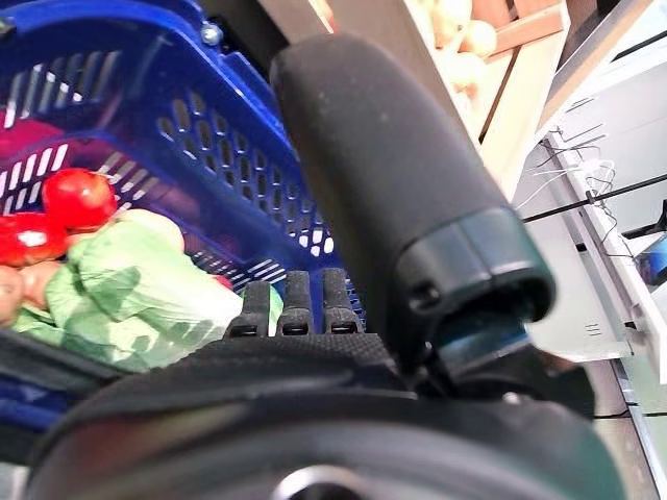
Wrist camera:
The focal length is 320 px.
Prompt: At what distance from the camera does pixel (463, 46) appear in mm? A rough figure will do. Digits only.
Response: 392

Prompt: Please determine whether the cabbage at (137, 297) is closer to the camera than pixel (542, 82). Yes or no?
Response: Yes

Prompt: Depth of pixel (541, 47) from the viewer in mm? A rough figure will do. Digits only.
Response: 420

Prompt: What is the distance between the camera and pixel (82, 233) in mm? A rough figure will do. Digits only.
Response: 338

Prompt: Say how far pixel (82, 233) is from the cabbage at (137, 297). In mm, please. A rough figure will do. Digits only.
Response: 122

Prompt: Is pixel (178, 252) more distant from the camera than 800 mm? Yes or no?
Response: No

